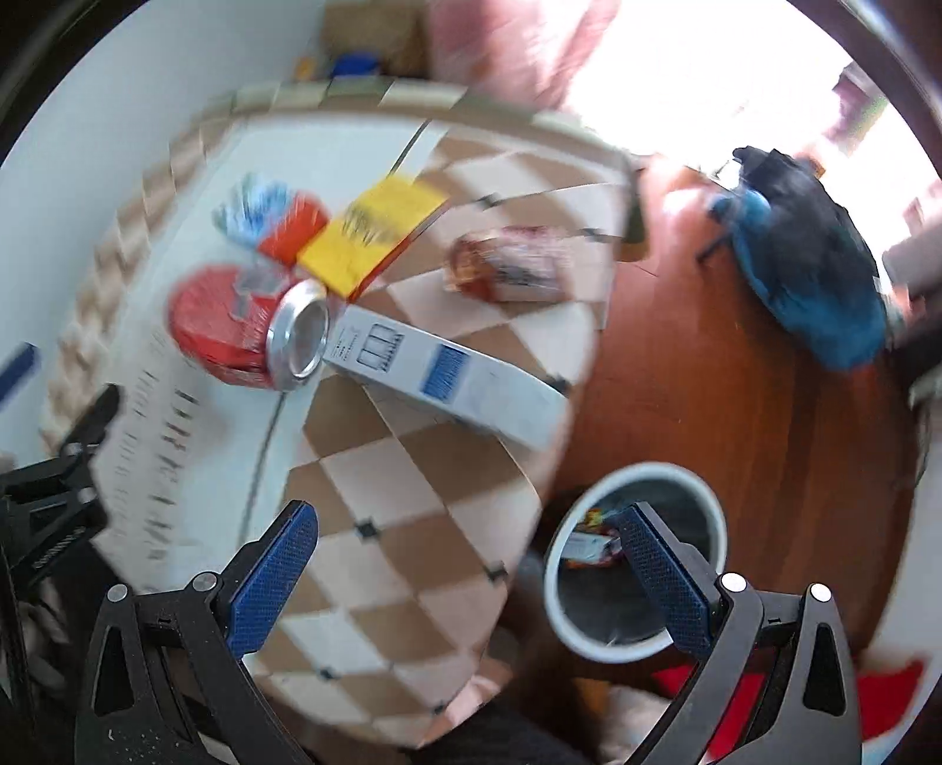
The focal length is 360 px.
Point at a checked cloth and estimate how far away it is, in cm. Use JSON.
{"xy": [412, 482], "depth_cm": 20.4}
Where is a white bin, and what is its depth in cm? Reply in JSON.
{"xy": [636, 638], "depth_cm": 34.0}
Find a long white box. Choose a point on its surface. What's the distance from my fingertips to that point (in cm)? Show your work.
Where the fingertips would meet: pixel (471, 499), depth ≈ 12.9 cm
Long white box: pixel (447, 368), depth ≈ 18.0 cm
Forward = object depth − fingertip depth = 18.0 − 12.9 = 5.1 cm
Right of the fingertips ≈ -1.1 cm
Down from the fingertips ≈ -5.2 cm
Straight-line distance = √(forward² + right² + down²) = √(5.1² + (-1.1)² + (-5.2)²) = 7.4 cm
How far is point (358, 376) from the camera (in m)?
0.190
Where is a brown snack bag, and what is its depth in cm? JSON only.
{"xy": [509, 265], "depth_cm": 20.4}
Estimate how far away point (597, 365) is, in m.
0.659
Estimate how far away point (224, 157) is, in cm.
24.6
